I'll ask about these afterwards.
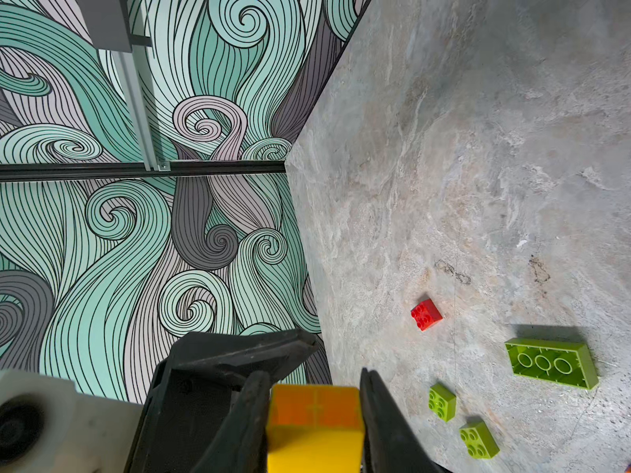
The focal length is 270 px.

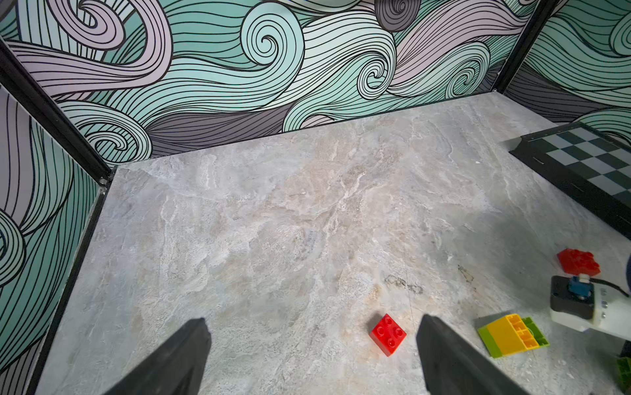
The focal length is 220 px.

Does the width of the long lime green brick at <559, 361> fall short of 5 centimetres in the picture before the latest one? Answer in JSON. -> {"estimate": true}
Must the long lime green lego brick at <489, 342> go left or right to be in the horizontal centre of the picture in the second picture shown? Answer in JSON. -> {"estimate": "left"}
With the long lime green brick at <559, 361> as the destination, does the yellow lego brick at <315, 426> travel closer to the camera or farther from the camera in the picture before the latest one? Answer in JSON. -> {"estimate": "farther"}
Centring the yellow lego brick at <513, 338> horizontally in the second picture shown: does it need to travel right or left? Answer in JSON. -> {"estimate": "left"}
